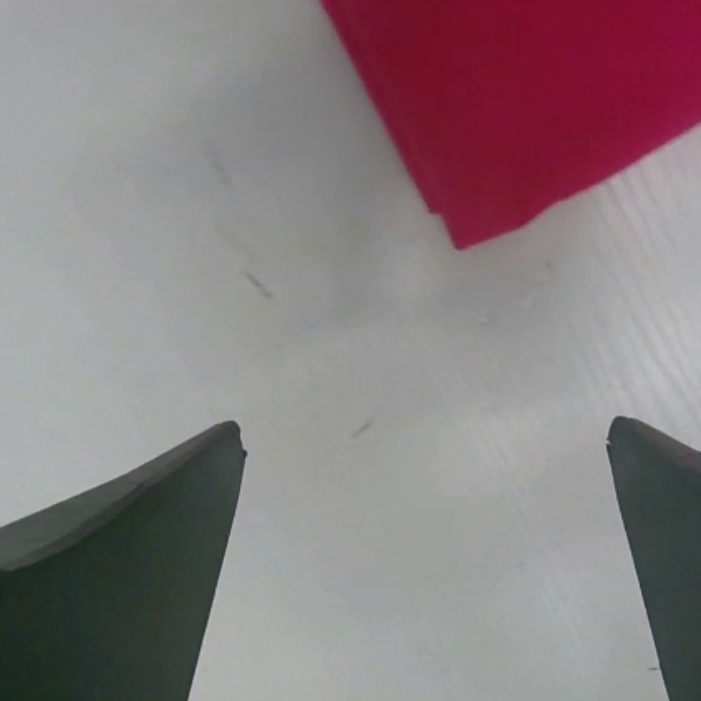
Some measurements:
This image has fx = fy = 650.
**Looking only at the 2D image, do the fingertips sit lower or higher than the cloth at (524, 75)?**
lower

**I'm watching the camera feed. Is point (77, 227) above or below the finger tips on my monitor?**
above

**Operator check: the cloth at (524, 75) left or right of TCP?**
right

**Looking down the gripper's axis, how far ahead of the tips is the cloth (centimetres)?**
11.4

